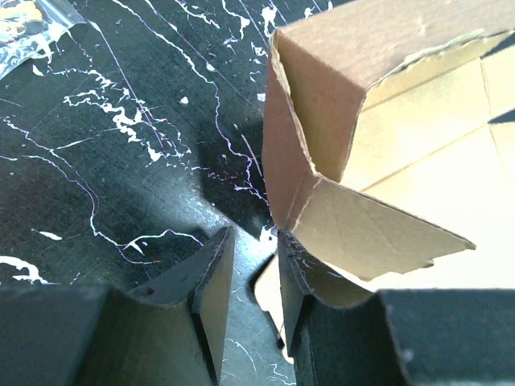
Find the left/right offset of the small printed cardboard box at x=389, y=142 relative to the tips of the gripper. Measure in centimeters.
8.7 cm right
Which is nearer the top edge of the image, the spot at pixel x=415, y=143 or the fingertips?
the spot at pixel x=415, y=143
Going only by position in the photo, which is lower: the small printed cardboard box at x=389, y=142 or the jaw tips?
the jaw tips
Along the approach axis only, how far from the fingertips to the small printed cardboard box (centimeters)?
7.8 cm
